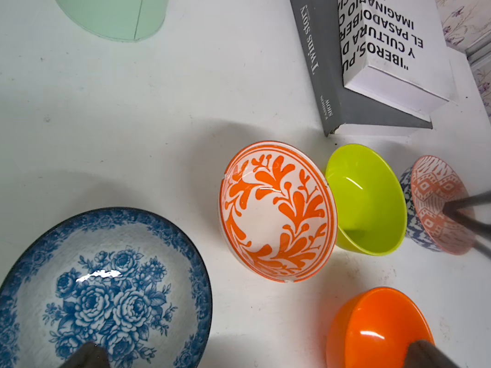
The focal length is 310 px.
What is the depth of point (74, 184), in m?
0.248
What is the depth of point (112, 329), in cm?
22.1
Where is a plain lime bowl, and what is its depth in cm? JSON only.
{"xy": [364, 183], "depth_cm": 36.7}
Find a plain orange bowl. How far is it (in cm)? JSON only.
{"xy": [380, 321], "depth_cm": 30.6}
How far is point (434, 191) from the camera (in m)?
0.396
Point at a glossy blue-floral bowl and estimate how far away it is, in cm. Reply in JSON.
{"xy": [109, 283], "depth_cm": 22.7}
